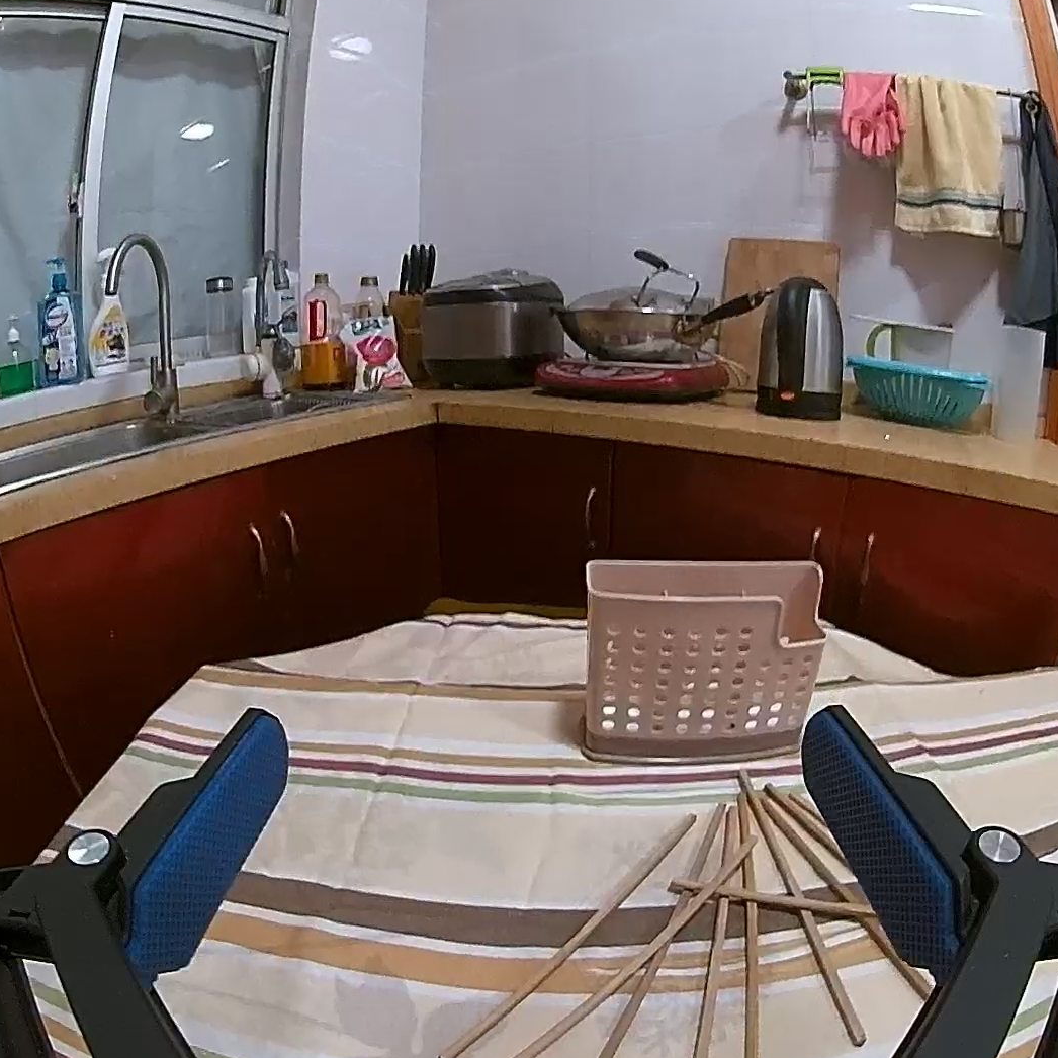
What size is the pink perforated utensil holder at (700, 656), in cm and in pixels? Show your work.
Physical size ≈ 15.5 cm
Edge pixels: (704, 562), (704, 760)
Size in pixels = 760 - 562 = 198 px
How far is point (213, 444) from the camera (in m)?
0.740
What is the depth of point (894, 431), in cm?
86.0
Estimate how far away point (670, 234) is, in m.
1.318
